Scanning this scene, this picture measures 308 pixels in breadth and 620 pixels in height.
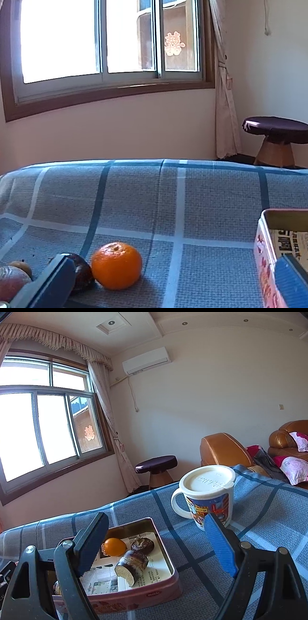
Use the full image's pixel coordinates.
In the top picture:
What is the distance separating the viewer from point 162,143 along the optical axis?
179.1 centimetres

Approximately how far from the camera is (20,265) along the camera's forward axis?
0.197m

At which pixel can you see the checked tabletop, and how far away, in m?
(181, 218), 0.277 m

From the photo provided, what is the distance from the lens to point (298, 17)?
176.4cm

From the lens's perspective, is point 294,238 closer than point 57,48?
Yes

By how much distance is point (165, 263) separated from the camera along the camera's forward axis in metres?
0.224

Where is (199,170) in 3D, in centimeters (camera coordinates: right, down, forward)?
(5.8, 2.0, 30.8)

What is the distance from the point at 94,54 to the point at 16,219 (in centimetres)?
126.9

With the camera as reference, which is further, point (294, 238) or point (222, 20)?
point (222, 20)

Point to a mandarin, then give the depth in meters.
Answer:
(116,265), 0.190 meters

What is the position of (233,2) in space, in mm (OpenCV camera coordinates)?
(789, -1651, 2114)

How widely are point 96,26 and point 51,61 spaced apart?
360 millimetres

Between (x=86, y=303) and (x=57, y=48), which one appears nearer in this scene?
(x=86, y=303)

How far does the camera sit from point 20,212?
0.310 m

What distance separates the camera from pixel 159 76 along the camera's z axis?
1.767 meters

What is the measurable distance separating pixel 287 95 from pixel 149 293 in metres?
2.403

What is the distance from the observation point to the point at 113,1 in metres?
1.356

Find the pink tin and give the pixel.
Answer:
[271,285]

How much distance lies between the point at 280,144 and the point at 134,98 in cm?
119.3

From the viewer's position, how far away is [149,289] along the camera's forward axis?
0.635ft
